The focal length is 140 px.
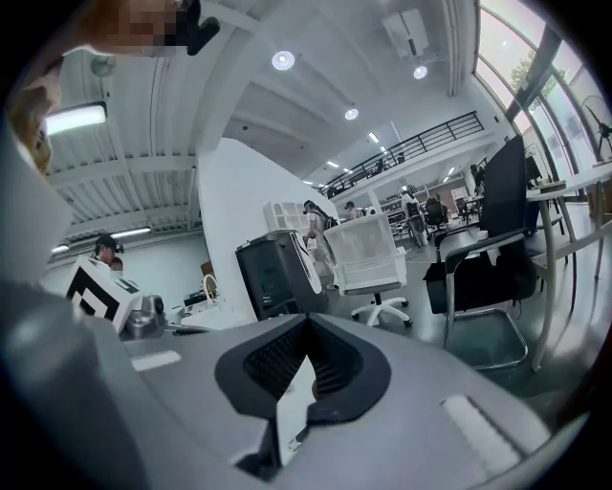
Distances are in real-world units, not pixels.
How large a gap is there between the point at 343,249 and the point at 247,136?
241.51 inches

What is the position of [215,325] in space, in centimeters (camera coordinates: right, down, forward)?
(-58.5, 53.8, 75.7)

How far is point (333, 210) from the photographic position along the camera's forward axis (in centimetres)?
486.9

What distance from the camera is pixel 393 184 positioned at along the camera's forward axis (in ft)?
15.668

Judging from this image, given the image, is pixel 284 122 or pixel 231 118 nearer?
pixel 231 118

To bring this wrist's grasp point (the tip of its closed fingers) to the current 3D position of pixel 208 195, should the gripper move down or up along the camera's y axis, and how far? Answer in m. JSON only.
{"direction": "up", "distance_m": 0.557}

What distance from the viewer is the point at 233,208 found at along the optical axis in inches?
86.54

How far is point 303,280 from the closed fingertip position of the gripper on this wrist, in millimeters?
1365

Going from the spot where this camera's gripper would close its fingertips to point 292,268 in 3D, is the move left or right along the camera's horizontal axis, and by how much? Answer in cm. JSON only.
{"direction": "left", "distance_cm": 13.2}

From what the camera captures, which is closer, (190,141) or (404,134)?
(190,141)

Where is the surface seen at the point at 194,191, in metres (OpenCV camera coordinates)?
(-2.024, -0.912, 2.132)

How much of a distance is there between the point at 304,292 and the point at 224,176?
7.610ft

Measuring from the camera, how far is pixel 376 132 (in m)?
4.635

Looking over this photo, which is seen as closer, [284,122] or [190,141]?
[190,141]

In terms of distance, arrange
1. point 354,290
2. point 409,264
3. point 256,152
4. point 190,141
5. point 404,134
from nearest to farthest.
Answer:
point 354,290 < point 190,141 < point 409,264 < point 256,152 < point 404,134

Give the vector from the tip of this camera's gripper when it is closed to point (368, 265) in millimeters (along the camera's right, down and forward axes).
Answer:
(444, 111, 851)

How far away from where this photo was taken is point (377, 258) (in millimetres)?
924

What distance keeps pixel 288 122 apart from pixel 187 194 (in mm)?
4566

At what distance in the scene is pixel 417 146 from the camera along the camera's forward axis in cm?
374.9

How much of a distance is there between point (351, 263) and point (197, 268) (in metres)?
4.427

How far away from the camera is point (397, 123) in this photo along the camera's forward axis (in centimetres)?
391.1

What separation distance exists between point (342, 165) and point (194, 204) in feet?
20.877

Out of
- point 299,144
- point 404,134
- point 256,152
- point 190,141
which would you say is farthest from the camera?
point 299,144

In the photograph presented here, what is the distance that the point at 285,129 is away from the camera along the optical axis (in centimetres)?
479.4

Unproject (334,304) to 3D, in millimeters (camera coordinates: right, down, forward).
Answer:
(341, 773, 1674)

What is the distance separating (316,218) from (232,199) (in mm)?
1439

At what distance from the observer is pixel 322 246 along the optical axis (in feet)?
7.514
